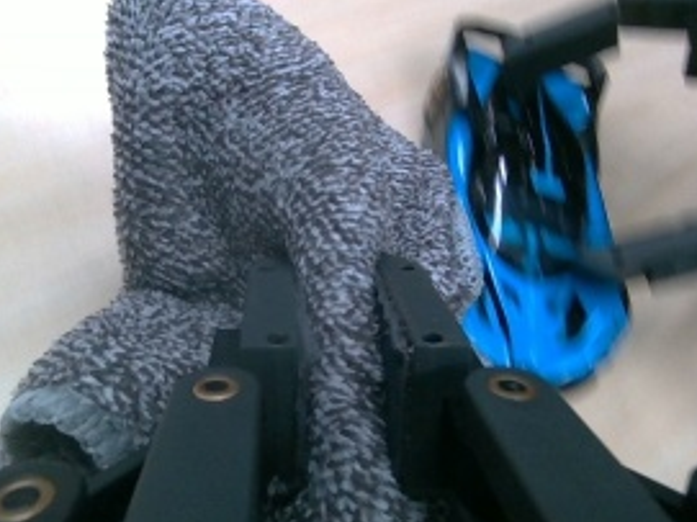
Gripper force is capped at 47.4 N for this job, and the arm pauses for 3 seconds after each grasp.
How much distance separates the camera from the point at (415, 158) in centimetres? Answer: 10.6 centimeters.
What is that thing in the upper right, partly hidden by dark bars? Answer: It looks like a blue-and-black toy car.
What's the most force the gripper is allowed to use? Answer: 47.4 N
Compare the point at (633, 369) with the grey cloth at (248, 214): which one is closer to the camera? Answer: It's the grey cloth at (248, 214).
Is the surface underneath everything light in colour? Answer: Yes, the surface is a pale, light colour.
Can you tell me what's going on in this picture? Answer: A black gripper is holding a fuzzy, speckled grey cloth item over a pale surface, with what looks like a blue-and-black toy car off to the right.
